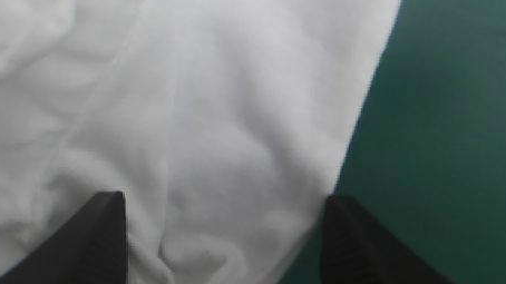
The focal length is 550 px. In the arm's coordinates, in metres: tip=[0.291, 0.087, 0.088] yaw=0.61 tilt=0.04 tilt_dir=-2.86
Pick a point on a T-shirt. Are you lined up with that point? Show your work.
T-shirt: at (197, 281)
Spot straight below the gripper: (225, 215)
Error right in the picture ≈ -0.006 m
Error up in the picture ≈ -0.018 m
Picture right, in the arm's axes = (cos(yaw), sin(yaw)) = (cos(0.61), sin(0.61)) = (0.820, 0.573)
Picture up, in the arm's axes = (-sin(yaw), cos(yaw)) = (-0.573, 0.820)
Move = error right × picture right + error up × picture up = -0.006 × (0.820, 0.573) + (-0.018) × (-0.573, 0.820) = (0.005, -0.018) m
Goal = tip + move = (0.291, 0.087) + (0.005, -0.018) = (0.296, 0.069) m
Length of the move = √(0.005² + (-0.018)²) = 0.019 m
Lined up (within 0.02 m)? 0.019 < 0.02, so yes
